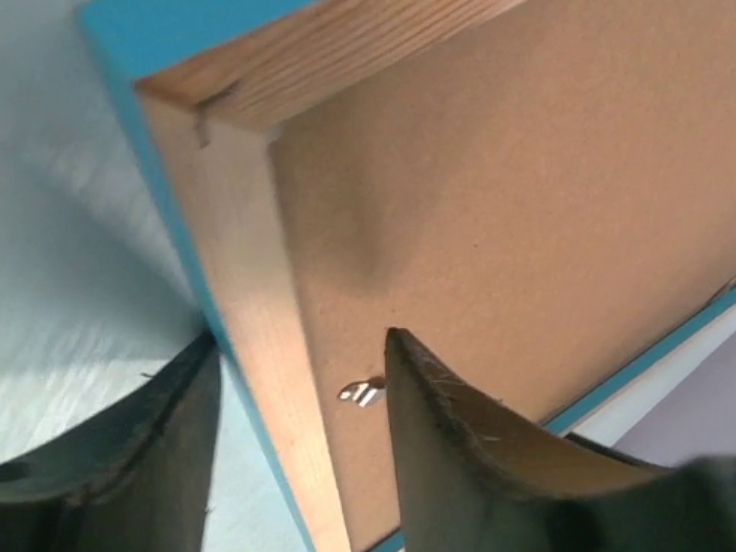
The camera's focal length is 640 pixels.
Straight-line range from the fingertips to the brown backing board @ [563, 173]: 9.6 cm.
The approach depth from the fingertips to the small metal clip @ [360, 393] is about 1.6 cm.
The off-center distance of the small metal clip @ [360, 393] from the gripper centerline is 1.8 cm right.
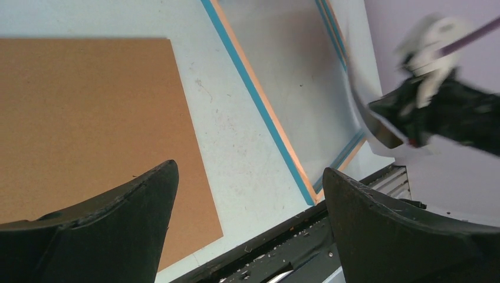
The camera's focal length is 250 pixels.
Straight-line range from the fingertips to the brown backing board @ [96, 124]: 24.3 cm.
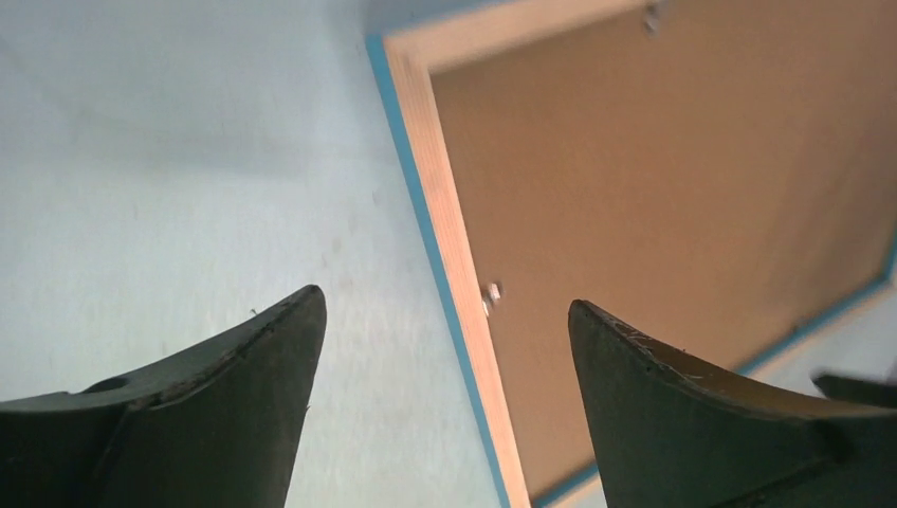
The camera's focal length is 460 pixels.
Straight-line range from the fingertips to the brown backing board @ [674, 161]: 18.7 cm.
